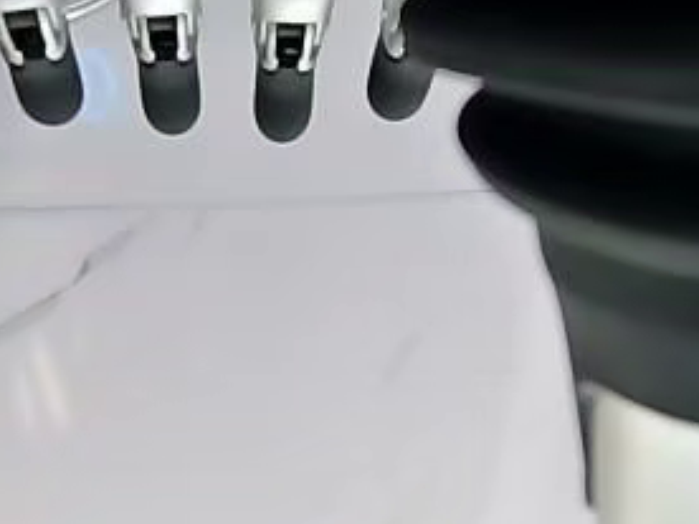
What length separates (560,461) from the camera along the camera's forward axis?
0.898m

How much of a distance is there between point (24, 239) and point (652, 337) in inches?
20.70

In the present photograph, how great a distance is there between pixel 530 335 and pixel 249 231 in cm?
33.9

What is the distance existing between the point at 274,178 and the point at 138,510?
298 millimetres

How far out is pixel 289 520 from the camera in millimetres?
730

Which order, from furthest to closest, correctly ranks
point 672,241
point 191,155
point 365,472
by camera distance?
point 365,472
point 191,155
point 672,241

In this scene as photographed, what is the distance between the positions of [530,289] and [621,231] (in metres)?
0.747

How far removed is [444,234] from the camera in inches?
28.19

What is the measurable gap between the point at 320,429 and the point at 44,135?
1.171 feet

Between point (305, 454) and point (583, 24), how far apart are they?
689 millimetres

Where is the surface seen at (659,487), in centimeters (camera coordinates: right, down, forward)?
(3.1, 2.3, 8.2)

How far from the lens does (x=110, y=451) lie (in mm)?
614

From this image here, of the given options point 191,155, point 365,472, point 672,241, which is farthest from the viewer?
point 365,472

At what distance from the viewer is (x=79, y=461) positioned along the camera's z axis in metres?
0.604

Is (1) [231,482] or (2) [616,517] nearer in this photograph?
(2) [616,517]

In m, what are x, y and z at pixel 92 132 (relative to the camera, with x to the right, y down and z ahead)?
(-0.180, -0.090, 0.533)

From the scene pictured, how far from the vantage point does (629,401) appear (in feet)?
0.254

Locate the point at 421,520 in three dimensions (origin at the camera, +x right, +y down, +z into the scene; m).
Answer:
(0.071, 0.265, 0.818)

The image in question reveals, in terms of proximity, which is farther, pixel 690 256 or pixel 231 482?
pixel 231 482

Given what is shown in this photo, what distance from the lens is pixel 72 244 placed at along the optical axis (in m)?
0.549

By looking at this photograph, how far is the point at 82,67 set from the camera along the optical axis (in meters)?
0.517

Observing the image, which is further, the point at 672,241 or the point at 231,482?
the point at 231,482

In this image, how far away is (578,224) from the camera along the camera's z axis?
0.065 meters
